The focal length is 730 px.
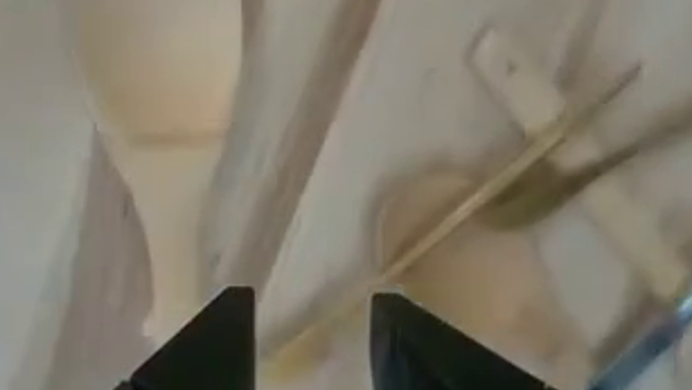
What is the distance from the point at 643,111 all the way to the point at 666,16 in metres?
0.04

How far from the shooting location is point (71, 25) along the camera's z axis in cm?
24.6

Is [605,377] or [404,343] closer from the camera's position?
[404,343]

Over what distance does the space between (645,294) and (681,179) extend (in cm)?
6.0

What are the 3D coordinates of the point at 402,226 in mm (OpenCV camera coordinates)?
(23, 14, 318)

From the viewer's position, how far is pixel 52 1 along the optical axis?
0.24m

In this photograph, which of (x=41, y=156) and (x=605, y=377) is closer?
(x=41, y=156)

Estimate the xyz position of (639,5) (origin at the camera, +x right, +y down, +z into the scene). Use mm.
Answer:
(124, -81, 334)

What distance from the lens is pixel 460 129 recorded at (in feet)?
1.05

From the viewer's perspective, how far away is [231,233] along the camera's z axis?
29.3 centimetres

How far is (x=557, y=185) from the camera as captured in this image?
1.119 feet

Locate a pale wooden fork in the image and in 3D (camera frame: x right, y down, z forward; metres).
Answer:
[167,41], at (-0.065, -0.056, 0.260)

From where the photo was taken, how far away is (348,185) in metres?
0.31

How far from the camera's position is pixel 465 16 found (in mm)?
304

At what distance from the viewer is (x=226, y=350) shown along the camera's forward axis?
83 millimetres

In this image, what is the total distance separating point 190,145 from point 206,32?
0.04 meters

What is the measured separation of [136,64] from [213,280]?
94mm

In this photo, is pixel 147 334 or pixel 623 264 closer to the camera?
pixel 147 334
